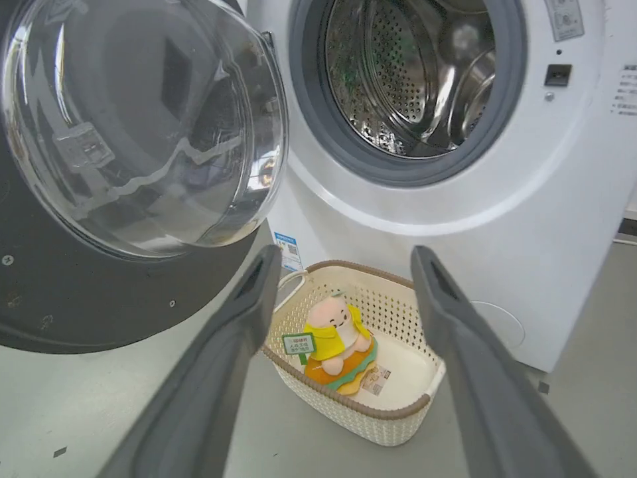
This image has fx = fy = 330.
What's the camera depth reading for the spot at pixel (325, 457) (mm)? Just the number. -> 504
Tell me if the spot at pixel (467, 250) is beyond 200 mm from the camera. Write 1 for yes and 0 for no. -> 1
What is the distance between the camera and the spot at pixel (66, 380) (mm)? Just the number. -> 708
Which is more close to camera, the spot at pixel (381, 299) or the spot at pixel (531, 168)? -> spot at pixel (531, 168)
The spot at pixel (585, 141) vs the spot at pixel (96, 413), which is nearer the lens? -> spot at pixel (585, 141)
distance the spot at pixel (381, 299) and the spot at pixel (66, 380)
[mm] Just the number. -> 690
